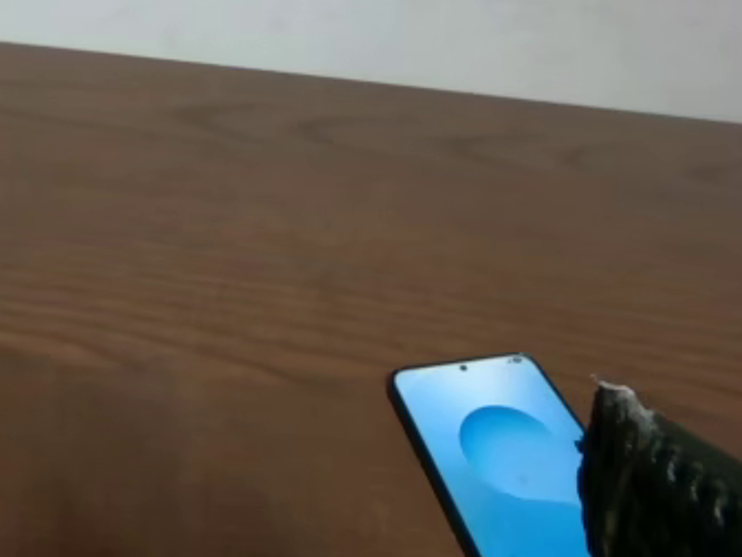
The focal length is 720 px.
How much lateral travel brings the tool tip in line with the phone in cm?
9.5cm to the right
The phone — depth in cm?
30.4cm
